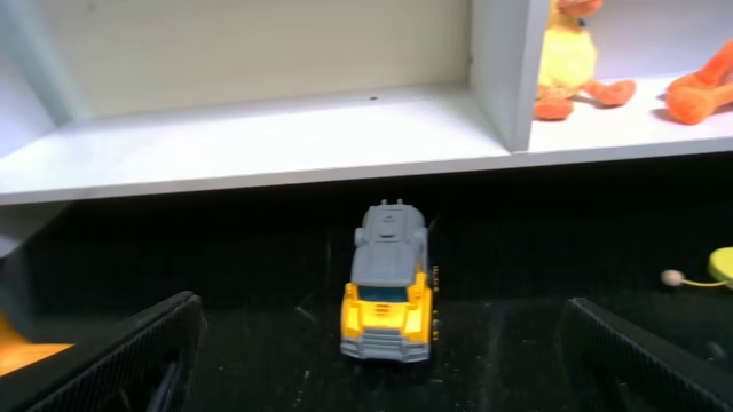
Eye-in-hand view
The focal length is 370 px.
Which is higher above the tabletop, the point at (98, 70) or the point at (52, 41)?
the point at (52, 41)
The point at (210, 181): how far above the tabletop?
9.4cm
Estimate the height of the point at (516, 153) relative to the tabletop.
9.8cm
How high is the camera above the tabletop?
23.4cm
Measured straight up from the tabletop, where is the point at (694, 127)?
10.6cm
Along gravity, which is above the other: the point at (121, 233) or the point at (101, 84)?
the point at (101, 84)
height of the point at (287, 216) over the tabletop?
0.0cm
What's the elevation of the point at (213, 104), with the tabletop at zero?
10.3cm
